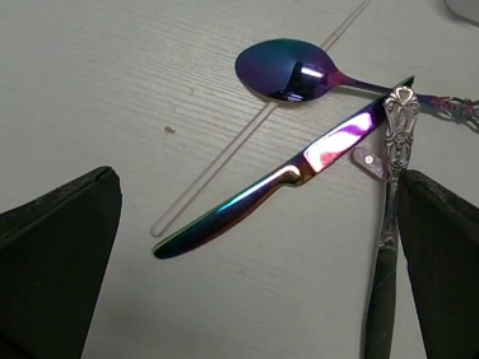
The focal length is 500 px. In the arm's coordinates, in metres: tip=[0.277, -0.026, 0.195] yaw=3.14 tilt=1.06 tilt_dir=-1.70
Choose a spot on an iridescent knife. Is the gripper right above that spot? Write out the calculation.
Iridescent knife: pixel (284, 182)
Where the gripper would land: (204, 193)
Offset right in the image ≈ 0.054 m
Offset up in the image ≈ 0.008 m
Image right, in the arm's axes = (cos(yaw), sin(yaw)) = (cos(3.14), sin(3.14)) = (-1.000, 0.002)
Image up, in the arm's axes = (-sin(yaw), cos(yaw)) = (-0.002, -1.000)
Move = offset right · image right + offset up · image up = 0.054 · (-1.000, 0.002) + 0.008 · (-0.002, -1.000) = (-0.054, -0.008) m
New position = tip + move = (0.277, -0.026) + (-0.054, -0.008) = (0.223, -0.034) m
Distance to move = √((-0.054)² + (-0.008)²) = 0.055 m
Lined up (within 0.02 m)? 0.055 ≥ 0.02, so no
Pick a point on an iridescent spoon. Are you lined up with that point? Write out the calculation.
Iridescent spoon: pixel (291, 68)
Where the gripper would land: (204, 193)
Offset right in the image ≈ 0.055 m
Offset up in the image ≈ 0.084 m
Image right, in the arm's axes = (cos(yaw), sin(yaw)) = (cos(3.14), sin(3.14)) = (-1.000, 0.002)
Image up, in the arm's axes = (-sin(yaw), cos(yaw)) = (-0.002, -1.000)
Move = offset right · image right + offset up · image up = 0.055 · (-1.000, 0.002) + 0.084 · (-0.002, -1.000) = (-0.055, -0.084) m
New position = tip + move = (0.277, -0.026) + (-0.055, -0.084) = (0.222, -0.110) m
Distance to move = √((-0.055)² + (-0.084)²) = 0.100 m
Lined up (within 0.02 m)? 0.100 ≥ 0.02, so no
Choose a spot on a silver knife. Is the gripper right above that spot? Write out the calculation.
Silver knife: pixel (386, 246)
Where the gripper would land: (204, 193)
Offset right in the image ≈ 0.125 m
Offset up in the image ≈ -0.036 m
Image right, in the arm's axes = (cos(yaw), sin(yaw)) = (cos(3.14), sin(3.14)) = (-1.000, 0.002)
Image up, in the arm's axes = (-sin(yaw), cos(yaw)) = (-0.002, -1.000)
Move = offset right · image right + offset up · image up = 0.125 · (-1.000, 0.002) + (-0.036) · (-0.002, -1.000) = (-0.125, 0.036) m
New position = tip + move = (0.277, -0.026) + (-0.125, 0.036) = (0.152, 0.010) m
Distance to move = √((-0.125)² + 0.036²) = 0.130 m
Lined up (within 0.02 m)? 0.130 ≥ 0.02, so no
